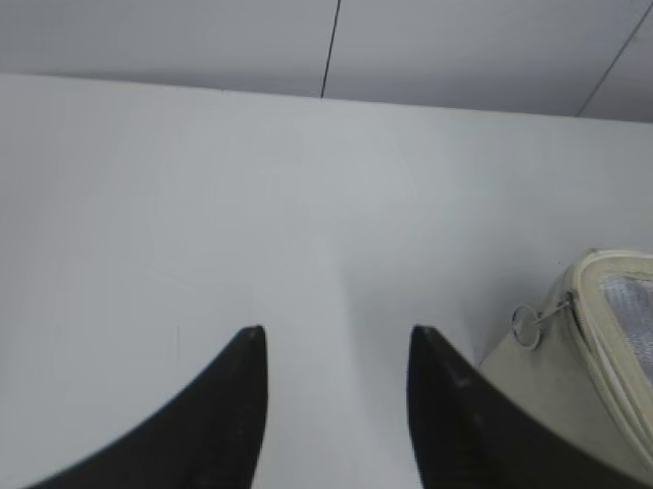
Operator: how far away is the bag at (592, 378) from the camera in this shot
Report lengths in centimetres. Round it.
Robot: 27
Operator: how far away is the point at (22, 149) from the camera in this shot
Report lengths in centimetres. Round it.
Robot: 48
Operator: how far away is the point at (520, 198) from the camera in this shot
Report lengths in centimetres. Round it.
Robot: 55
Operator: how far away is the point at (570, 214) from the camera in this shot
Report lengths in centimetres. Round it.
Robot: 54
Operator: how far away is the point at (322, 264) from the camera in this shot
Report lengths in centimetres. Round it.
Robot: 45
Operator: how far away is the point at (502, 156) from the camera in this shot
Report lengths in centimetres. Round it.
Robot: 59
